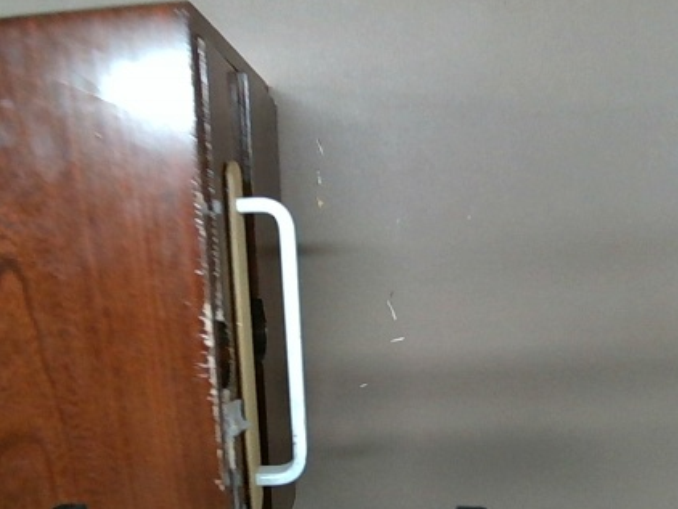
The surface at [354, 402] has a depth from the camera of 51cm.
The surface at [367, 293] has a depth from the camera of 50cm.
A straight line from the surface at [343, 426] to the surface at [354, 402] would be 2cm long.
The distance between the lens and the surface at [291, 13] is 49cm.
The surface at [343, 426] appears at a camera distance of 51cm.
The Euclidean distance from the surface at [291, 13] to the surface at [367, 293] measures 22cm.
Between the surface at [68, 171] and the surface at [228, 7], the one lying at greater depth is the surface at [228, 7].
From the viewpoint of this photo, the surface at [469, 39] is 48cm away.
